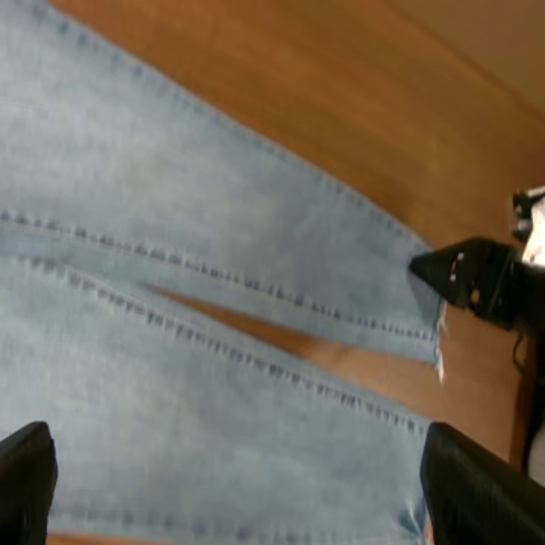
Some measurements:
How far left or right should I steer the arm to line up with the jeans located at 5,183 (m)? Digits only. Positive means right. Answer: -0.171
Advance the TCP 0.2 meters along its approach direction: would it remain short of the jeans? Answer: Yes.
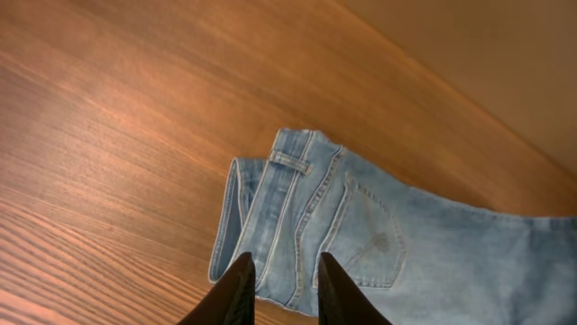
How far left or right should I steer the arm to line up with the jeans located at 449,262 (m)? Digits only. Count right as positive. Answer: 0.247
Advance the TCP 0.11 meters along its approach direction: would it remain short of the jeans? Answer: Yes.
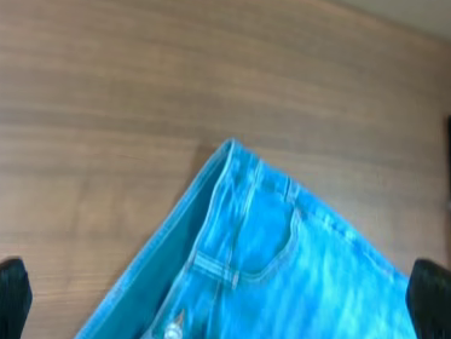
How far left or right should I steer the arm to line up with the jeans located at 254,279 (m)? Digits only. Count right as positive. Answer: 0.030
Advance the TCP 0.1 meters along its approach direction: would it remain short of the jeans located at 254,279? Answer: Yes.
